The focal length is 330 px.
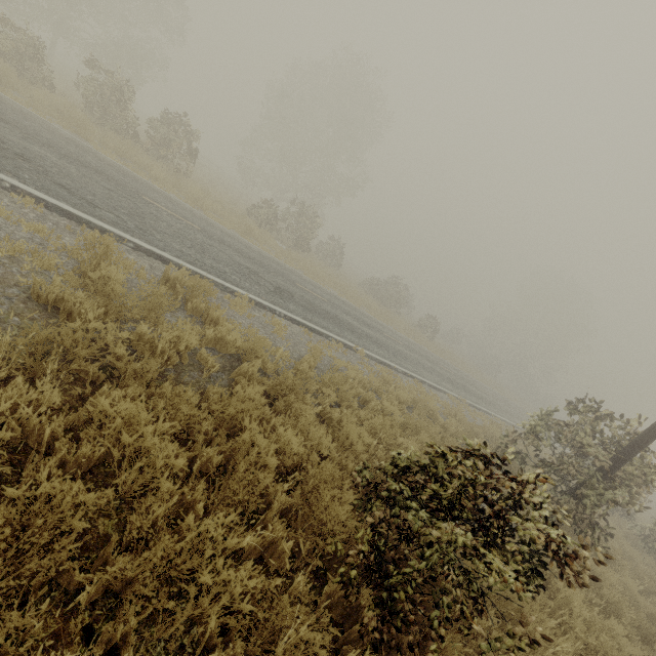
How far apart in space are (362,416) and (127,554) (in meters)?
4.55

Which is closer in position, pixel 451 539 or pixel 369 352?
pixel 451 539

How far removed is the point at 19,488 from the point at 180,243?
7.06 meters

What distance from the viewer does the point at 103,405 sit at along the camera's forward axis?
8.85ft

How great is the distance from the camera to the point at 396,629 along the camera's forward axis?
260cm

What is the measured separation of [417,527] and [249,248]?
12176 millimetres

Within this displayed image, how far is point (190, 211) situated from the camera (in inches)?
477

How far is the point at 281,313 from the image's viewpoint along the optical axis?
908 cm

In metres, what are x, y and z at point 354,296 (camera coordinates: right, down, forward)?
(1.84, -2.20, 23.12)

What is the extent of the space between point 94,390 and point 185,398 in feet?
3.31

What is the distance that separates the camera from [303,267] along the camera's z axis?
63.4 feet

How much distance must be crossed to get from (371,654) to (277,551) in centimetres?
115

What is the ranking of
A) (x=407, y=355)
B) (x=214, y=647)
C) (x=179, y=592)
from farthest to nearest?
(x=407, y=355) > (x=179, y=592) > (x=214, y=647)

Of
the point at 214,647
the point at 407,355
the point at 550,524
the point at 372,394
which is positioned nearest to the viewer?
the point at 214,647

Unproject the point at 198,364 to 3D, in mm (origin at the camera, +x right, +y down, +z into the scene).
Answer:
(-1933, 543, 4891)

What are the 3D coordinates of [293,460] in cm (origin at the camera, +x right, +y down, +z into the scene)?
(-44, 171, 422)

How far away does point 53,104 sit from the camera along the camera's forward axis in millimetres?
12617

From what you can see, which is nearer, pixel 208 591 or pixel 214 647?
pixel 214 647

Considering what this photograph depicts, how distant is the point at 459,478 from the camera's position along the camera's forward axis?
3434 millimetres

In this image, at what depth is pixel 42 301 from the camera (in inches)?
152

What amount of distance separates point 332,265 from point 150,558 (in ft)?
98.0

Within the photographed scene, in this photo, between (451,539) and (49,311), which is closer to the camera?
(451,539)
